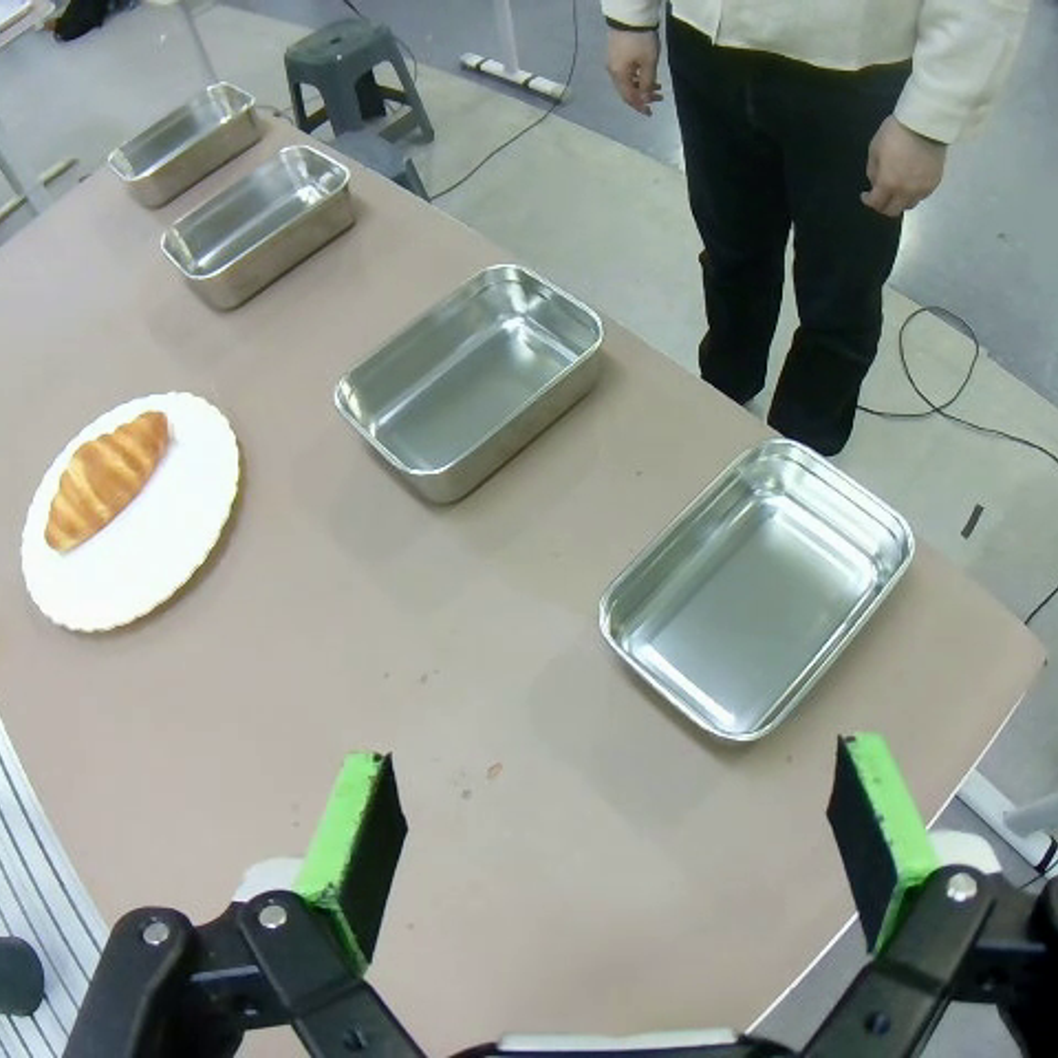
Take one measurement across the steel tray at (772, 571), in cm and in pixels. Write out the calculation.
True size ~ 13.1 cm
Opposite edges: (684, 512), (835, 658)
Apparent size = sqrt((835 - 684)**2 + (658 - 512)**2) = 210 px
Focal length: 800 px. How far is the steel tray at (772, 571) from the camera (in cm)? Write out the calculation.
Distance from the camera = focal length * true size / apparent size = 800 * 13.1 / 210 = 49.9 cm
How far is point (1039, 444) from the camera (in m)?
1.578
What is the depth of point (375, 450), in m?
0.607
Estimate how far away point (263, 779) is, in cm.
49.0
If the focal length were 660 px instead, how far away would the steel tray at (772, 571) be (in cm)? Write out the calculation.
Distance from the camera = focal length * true size / apparent size = 660 * 13.1 / 210 = 41.2 cm
